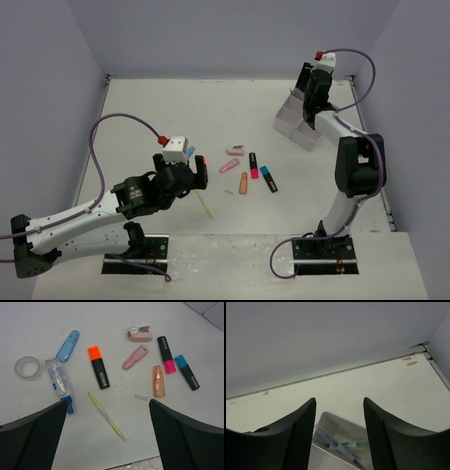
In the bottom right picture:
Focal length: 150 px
The side of the gripper that the green pen at [359, 443] is on is the right.
The blue pen at [334, 443] lies roughly 11 centimetres from the fingertips.
